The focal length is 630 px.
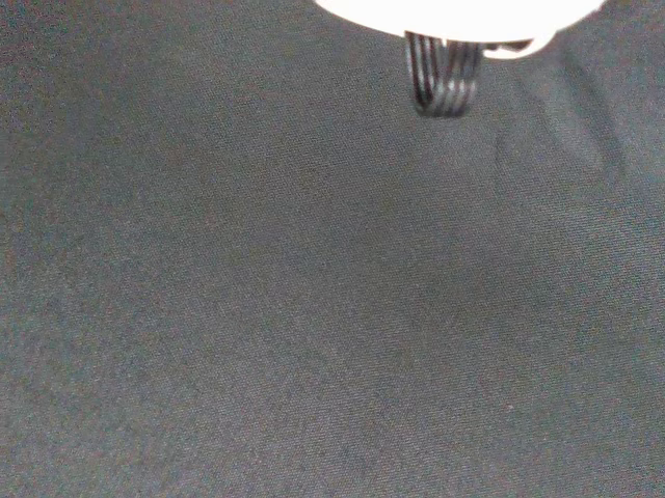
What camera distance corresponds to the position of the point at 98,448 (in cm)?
19.5

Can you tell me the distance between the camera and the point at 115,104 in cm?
19.9

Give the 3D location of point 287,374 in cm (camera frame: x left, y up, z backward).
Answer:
(1.5, -3.9, -20.0)

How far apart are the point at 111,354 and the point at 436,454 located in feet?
0.348

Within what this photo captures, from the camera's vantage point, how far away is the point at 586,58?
8.24 inches

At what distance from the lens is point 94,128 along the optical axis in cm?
19.8

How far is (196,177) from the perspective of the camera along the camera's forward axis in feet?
0.656

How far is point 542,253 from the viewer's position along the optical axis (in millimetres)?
207

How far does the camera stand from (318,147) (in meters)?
0.203

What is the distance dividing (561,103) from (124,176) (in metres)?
0.142

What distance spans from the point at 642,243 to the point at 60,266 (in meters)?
0.185

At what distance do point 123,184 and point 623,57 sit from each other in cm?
16.7

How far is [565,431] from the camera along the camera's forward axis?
205mm

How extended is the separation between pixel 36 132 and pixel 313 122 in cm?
8.5

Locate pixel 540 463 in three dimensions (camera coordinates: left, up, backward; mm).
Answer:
(-65, -68, -204)

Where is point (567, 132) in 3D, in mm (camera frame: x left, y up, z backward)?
(-76, 38, -208)

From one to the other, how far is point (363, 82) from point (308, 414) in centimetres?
10.7

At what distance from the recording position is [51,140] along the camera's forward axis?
197 millimetres
